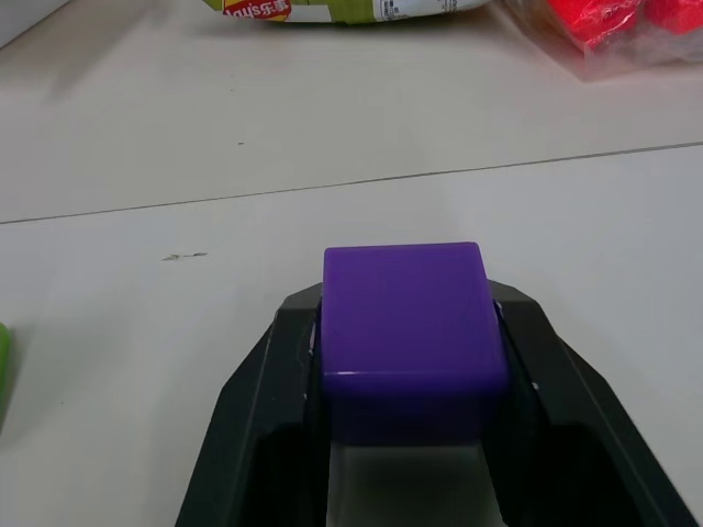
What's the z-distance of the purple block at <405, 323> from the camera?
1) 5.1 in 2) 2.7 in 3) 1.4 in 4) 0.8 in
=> 2)
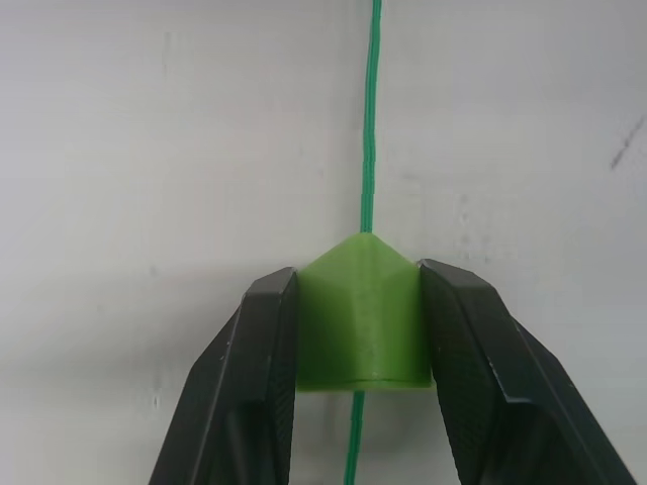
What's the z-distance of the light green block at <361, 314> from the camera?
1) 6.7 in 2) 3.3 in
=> 2)
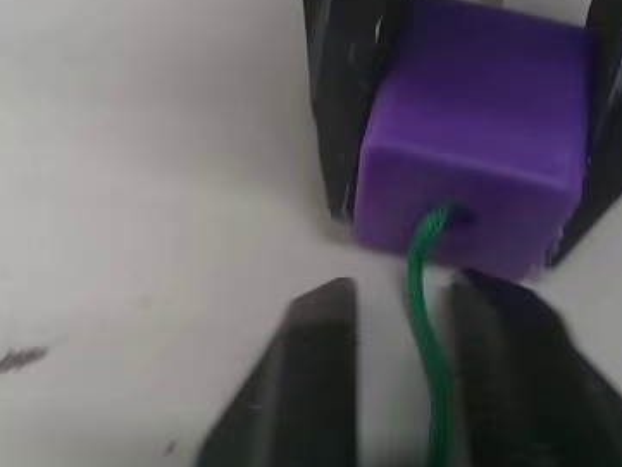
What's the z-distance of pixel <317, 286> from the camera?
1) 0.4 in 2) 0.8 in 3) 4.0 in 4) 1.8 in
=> 3)
